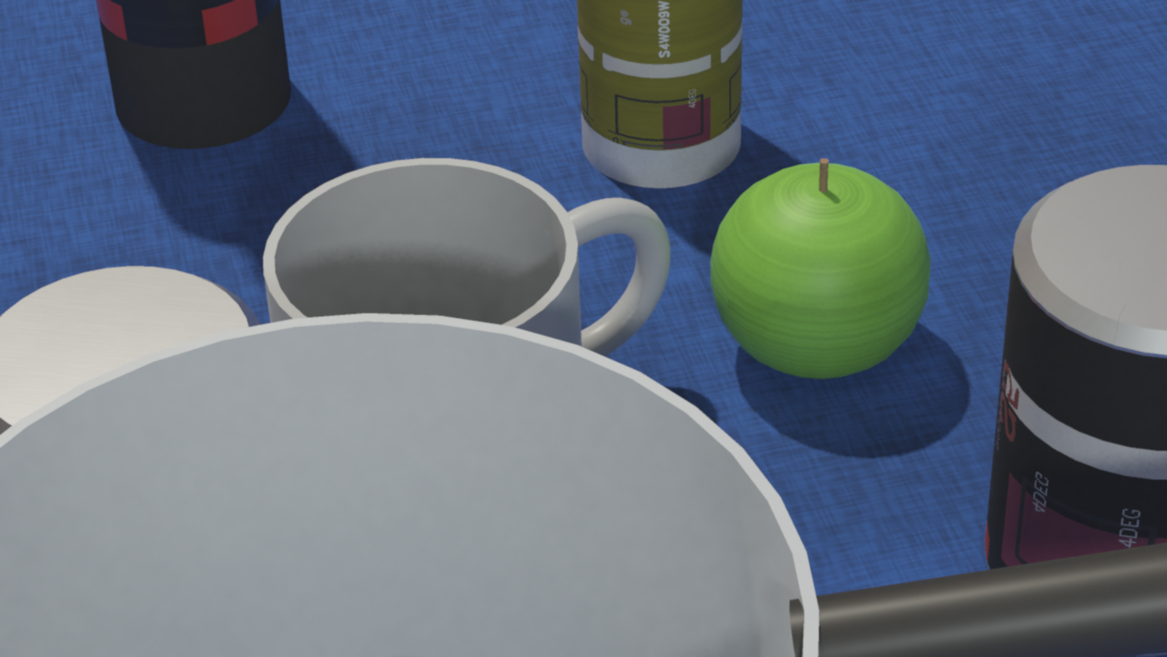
camera-to-spot at (476, 478) distance (metres) = 0.639
distance from camera to the spot at (363, 479) (metres) = 0.643
the spot at (862, 114) distance from viewpoint (metres) = 0.871
distant one of the spot at (518, 586), the spot at (800, 633) = spot at (518, 586)
spatial distance the spot at (862, 114) to the spot at (62, 507) (metres) = 0.358
the spot at (800, 633) / the spot at (518, 586) distance (metres) = 0.138
straight-line distance the spot at (79, 654) to the spot at (363, 479) (metres) = 0.080
